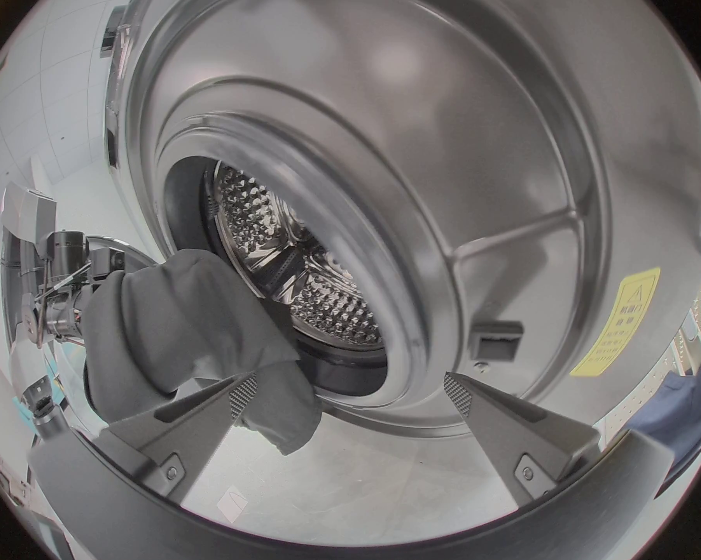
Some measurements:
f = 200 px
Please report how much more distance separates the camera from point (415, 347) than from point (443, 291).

2.2 centimeters.

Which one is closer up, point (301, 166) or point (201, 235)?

Point (301, 166).

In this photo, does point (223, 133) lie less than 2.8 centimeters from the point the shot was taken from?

Nope.

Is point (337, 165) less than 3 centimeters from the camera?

Nope.

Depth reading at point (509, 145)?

3.4 centimeters.

